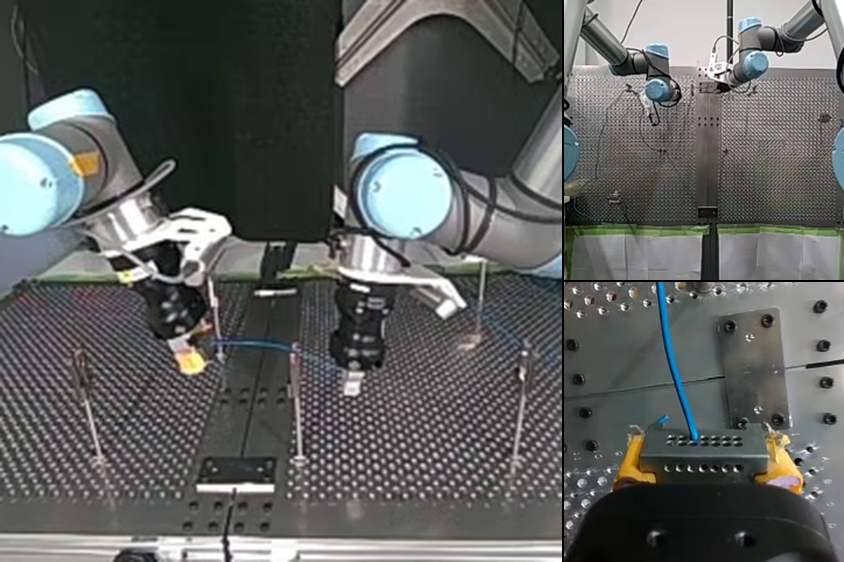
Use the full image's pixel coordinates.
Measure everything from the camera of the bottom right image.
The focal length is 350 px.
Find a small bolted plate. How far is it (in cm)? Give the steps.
Location: (754, 370)
Edge pixels: (723, 374), (784, 368)
Size in pixels = sqrt((784 - 723)**2 + (374 - 368)**2) = 61 px
Real size ~ 5.4 cm
Distance = focal length * real size / size in pixels = 350 * 5.4 / 61 = 31.0 cm
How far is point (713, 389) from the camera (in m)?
0.325
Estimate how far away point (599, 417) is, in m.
0.341
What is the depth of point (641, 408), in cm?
33.6
